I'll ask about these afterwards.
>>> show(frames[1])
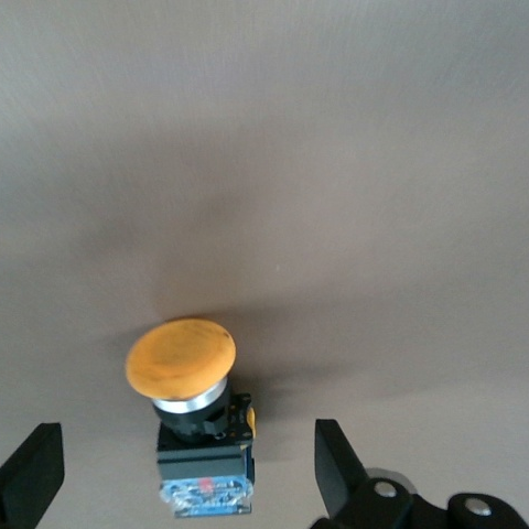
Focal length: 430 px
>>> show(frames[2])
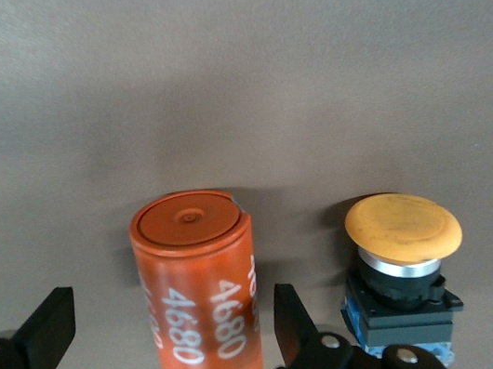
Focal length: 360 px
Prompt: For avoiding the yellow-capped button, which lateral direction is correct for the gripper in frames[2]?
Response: left

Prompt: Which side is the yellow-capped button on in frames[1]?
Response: left

